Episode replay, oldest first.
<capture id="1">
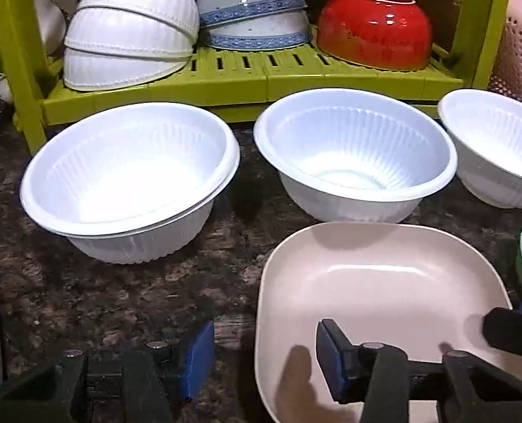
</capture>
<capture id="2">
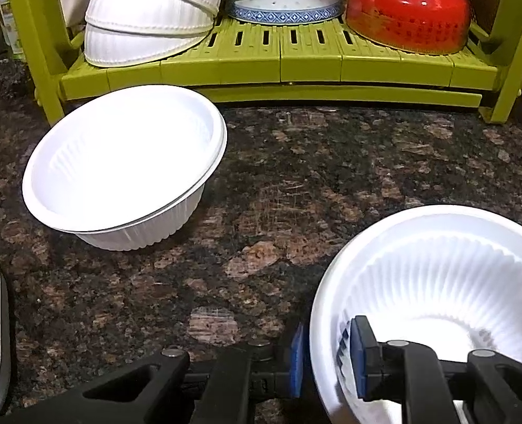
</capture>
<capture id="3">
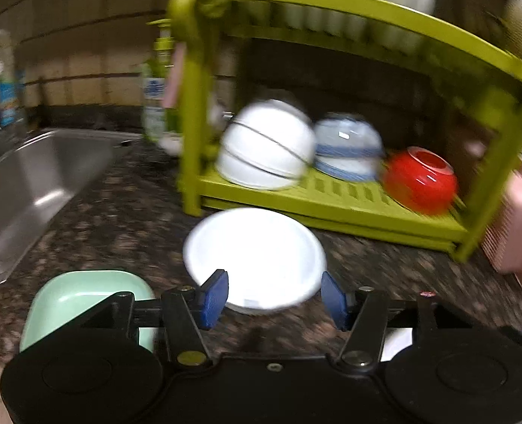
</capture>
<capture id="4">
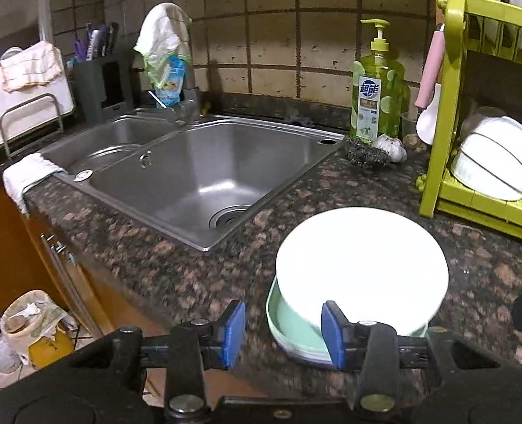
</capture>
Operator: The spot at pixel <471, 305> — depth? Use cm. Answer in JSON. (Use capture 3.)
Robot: {"answer_cm": 28.4}
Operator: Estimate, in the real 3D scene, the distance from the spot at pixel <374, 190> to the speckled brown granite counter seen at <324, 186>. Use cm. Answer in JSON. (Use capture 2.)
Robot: {"answer_cm": 3.5}
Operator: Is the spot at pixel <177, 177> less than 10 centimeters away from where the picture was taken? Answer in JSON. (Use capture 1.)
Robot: {"answer": false}
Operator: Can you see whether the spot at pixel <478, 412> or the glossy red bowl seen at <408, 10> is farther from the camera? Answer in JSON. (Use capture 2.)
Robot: {"answer": "glossy red bowl seen at <408, 10>"}
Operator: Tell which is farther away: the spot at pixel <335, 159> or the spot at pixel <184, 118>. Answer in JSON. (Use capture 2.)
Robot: {"answer": "spot at pixel <335, 159>"}
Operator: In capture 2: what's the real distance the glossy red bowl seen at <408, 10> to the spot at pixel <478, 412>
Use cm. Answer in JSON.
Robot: {"answer_cm": 30.4}
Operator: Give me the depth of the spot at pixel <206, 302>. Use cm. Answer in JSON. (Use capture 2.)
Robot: {"answer_cm": 21.4}
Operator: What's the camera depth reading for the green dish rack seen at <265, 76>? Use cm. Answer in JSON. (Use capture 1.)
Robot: {"answer_cm": 30.3}
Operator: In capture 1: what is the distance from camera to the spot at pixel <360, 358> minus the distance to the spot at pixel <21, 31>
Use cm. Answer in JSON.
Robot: {"answer_cm": -13.3}
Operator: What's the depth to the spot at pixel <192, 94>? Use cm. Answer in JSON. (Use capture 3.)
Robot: {"answer_cm": 27.6}
